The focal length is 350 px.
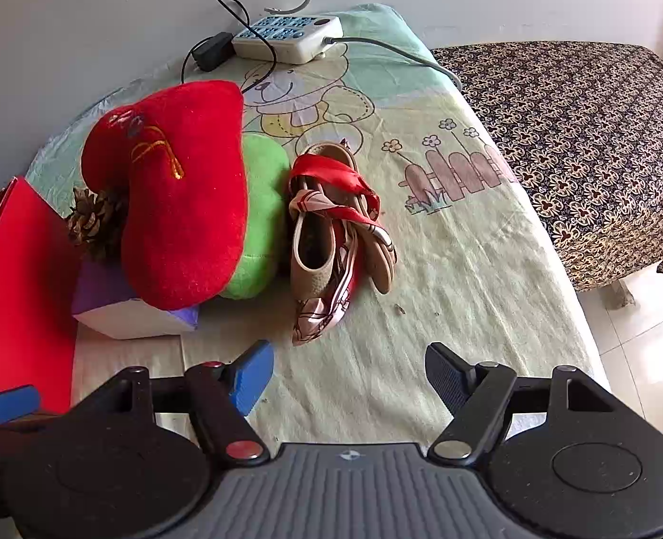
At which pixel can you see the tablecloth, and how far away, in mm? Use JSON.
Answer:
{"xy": [446, 255], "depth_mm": 243}

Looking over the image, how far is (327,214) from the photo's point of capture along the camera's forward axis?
21.9 cm

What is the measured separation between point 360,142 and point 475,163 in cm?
10.8

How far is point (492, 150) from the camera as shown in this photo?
0.926ft

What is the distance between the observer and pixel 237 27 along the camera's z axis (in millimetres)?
501

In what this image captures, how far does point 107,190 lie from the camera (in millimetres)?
207

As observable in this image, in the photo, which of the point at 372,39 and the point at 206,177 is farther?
the point at 372,39

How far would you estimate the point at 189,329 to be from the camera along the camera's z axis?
242mm

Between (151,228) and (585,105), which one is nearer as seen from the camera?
(151,228)

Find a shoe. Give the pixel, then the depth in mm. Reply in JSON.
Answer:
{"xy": [322, 241], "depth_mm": 224}

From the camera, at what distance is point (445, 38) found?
57.0cm

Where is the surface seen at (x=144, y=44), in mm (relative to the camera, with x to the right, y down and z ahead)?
(-343, -397, 478)

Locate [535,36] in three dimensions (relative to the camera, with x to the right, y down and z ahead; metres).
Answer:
(0.440, -0.510, 0.559)

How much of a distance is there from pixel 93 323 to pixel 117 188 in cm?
10.9

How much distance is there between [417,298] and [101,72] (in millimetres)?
682

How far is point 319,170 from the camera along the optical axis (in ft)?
0.778

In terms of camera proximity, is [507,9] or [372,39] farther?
[507,9]

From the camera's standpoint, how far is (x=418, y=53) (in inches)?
14.90

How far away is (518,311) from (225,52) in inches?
21.09
